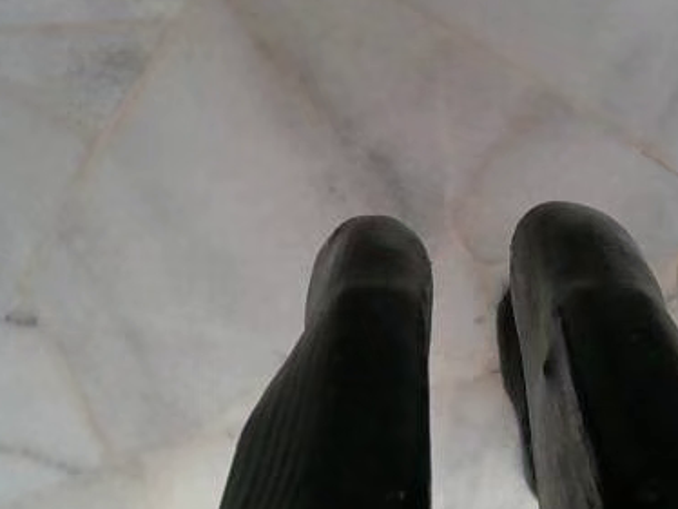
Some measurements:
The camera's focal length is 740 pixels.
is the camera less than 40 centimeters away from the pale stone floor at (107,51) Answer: No
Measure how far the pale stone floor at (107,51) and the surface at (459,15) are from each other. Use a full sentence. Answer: The distance separating the pale stone floor at (107,51) and the surface at (459,15) is roughly 31.9 centimeters.
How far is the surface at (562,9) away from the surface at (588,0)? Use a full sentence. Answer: The 3D distance between the surface at (562,9) and the surface at (588,0) comes to 2.3 centimeters.
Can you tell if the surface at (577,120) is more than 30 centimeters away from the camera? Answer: Yes
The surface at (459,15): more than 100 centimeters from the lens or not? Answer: No
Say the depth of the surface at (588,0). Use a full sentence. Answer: Looking through the camera, the surface at (588,0) is about 61.5 centimeters away.
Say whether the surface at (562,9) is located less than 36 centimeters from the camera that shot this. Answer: No
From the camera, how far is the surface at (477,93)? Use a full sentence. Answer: From the lens, the surface at (477,93) is about 62.6 centimeters away.
